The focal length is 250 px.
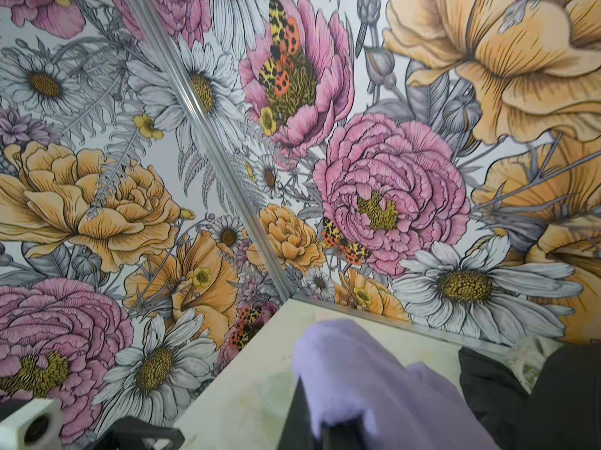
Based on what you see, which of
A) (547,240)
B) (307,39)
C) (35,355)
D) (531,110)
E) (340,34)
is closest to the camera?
(531,110)

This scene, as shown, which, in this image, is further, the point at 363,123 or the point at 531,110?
the point at 363,123

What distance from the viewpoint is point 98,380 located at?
0.62m

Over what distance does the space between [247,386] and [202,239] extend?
0.42 m

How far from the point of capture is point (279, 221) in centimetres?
82.5

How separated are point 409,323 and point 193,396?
672 millimetres

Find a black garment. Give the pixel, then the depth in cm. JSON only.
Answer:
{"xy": [573, 389], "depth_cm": 30.0}

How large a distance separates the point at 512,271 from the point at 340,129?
1.323 feet

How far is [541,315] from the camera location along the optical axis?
0.42 meters

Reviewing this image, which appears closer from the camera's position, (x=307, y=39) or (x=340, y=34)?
(x=340, y=34)

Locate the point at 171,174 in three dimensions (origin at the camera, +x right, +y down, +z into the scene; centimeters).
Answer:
(-36.1, -13.1, 74.8)

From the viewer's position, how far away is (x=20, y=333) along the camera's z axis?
0.55 metres

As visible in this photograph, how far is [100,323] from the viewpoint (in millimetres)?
632

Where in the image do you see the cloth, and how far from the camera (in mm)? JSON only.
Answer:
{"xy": [353, 374], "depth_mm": 73}

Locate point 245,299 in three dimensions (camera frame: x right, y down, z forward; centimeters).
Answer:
(-19.1, 25.0, 89.4)

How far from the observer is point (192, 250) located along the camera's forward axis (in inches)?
30.66

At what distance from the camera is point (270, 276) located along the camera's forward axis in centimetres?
96.7

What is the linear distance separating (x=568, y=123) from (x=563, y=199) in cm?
9.7

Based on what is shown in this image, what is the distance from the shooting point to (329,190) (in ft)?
2.03
